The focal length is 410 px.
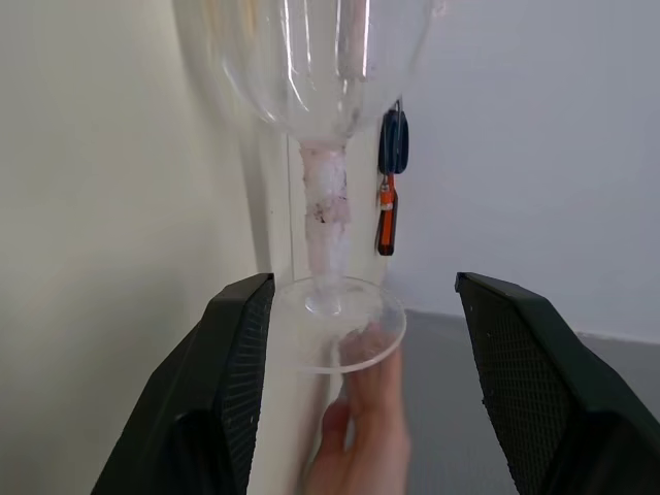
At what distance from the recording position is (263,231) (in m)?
0.167

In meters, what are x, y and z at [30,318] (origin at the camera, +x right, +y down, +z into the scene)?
(-0.054, 0.012, 0.072)

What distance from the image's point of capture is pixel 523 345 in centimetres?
7.2

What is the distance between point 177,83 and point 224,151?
29 millimetres

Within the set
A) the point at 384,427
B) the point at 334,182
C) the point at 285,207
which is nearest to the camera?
the point at 334,182

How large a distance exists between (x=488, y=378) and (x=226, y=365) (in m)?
0.055

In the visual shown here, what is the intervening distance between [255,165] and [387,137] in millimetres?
360

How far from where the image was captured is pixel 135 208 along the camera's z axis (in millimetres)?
94

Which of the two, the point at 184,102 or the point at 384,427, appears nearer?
the point at 184,102

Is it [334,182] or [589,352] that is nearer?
[589,352]

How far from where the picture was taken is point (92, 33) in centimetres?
7.7

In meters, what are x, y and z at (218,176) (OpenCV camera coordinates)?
(-0.034, -0.023, 0.127)

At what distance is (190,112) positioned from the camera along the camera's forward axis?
4.32 inches

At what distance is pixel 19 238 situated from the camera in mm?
69

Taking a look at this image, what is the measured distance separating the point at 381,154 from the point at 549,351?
0.443 metres

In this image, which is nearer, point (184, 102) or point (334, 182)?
point (184, 102)

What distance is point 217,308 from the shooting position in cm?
7.5

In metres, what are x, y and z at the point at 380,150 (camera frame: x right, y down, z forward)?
(0.063, -0.120, 0.487)

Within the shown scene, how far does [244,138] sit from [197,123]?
0.030 meters

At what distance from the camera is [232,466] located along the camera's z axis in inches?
2.55

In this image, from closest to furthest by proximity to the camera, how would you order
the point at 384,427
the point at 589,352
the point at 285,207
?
the point at 589,352 < the point at 285,207 < the point at 384,427

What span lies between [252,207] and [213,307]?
0.083 metres

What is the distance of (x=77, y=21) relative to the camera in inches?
2.92
